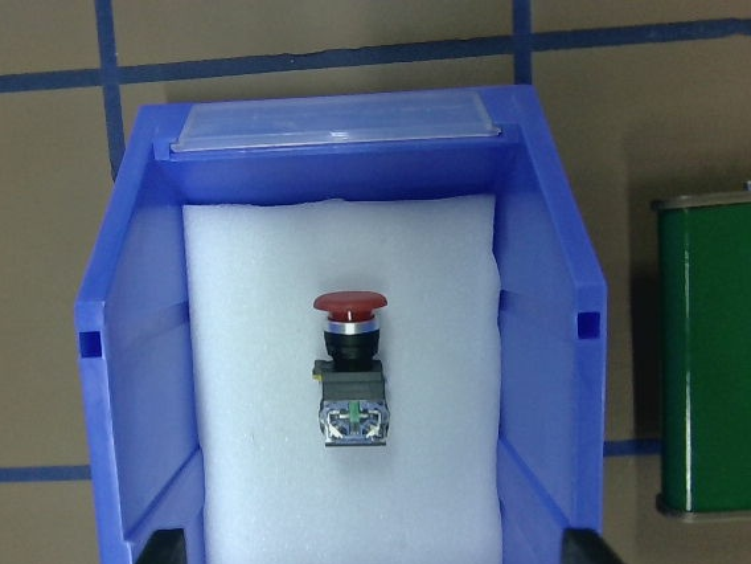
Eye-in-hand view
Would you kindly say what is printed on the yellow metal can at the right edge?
The can is green, with no print visible.
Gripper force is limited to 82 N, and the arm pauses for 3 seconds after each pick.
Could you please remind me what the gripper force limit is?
82 N
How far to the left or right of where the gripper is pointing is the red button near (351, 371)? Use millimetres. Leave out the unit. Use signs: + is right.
-4
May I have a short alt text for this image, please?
A push-button switch rests on white foam inside a plastic bin, seen from above.
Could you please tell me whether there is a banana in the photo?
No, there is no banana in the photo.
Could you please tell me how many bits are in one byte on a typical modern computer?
Eight bits
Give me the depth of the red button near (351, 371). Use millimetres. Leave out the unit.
315
